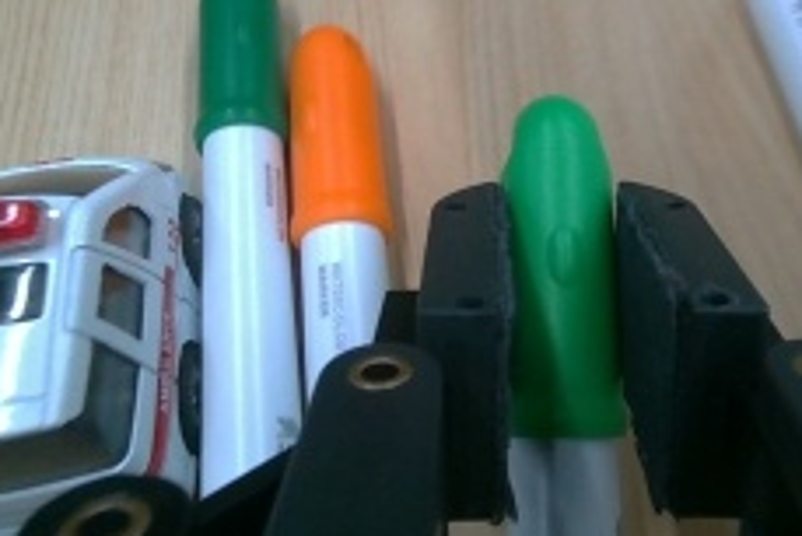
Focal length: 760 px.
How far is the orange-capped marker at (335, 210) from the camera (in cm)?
13.2
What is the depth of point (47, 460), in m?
0.09
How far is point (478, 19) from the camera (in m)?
0.17
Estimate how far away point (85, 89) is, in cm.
15.9
